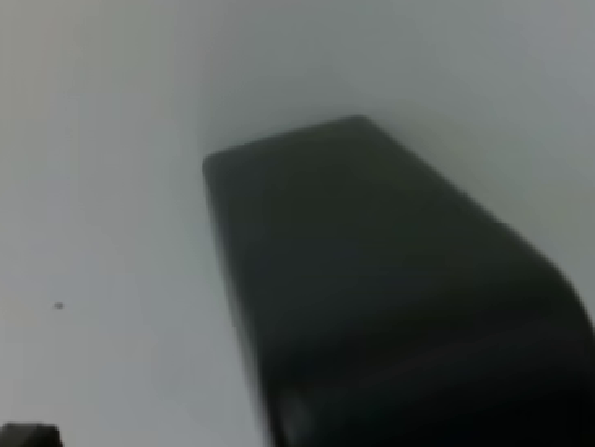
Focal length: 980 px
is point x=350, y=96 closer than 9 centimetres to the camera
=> No
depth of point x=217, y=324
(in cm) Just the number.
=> 19.3
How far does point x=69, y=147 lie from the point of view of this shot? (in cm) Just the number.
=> 17.8
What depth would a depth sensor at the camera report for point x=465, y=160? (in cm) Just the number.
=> 19.5
